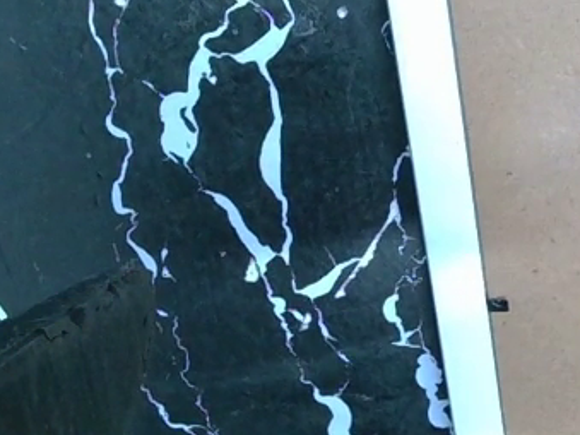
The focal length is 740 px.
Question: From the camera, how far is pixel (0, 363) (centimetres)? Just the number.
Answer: 9.7

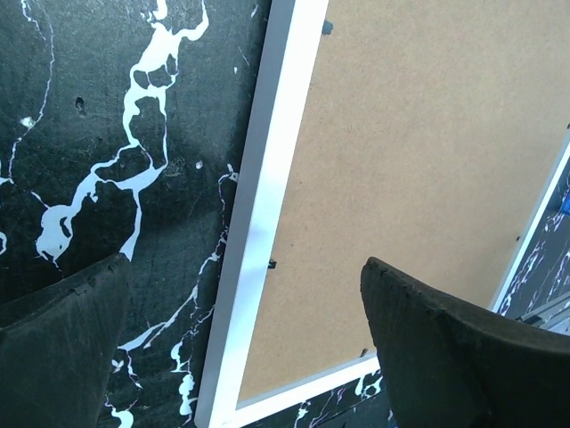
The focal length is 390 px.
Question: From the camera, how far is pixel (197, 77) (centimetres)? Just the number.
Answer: 13.8

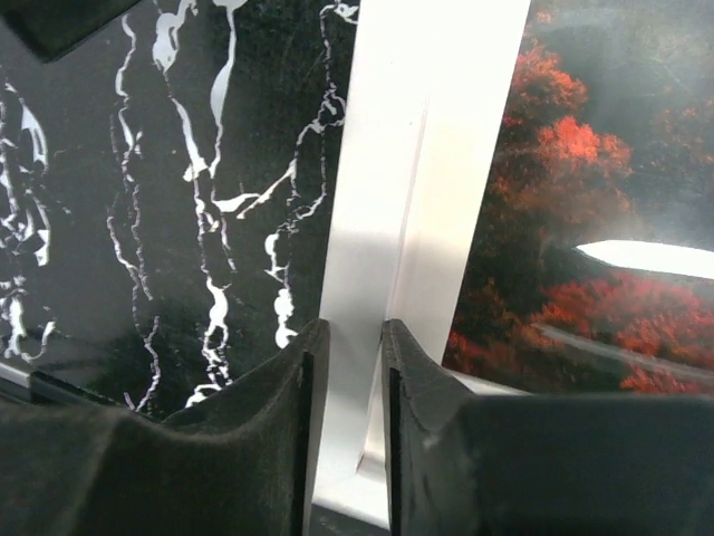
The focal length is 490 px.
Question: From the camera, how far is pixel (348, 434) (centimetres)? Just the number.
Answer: 16.6

